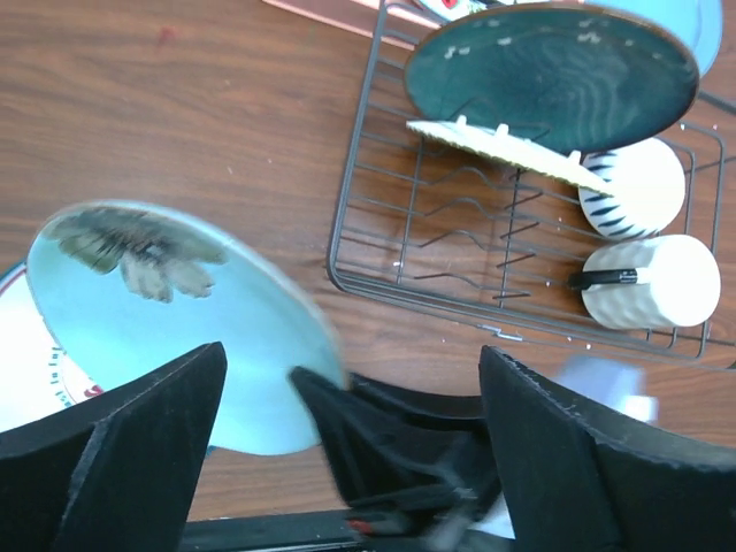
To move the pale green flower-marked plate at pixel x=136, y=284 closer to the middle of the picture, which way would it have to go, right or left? right
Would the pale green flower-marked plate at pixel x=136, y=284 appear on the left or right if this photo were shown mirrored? right
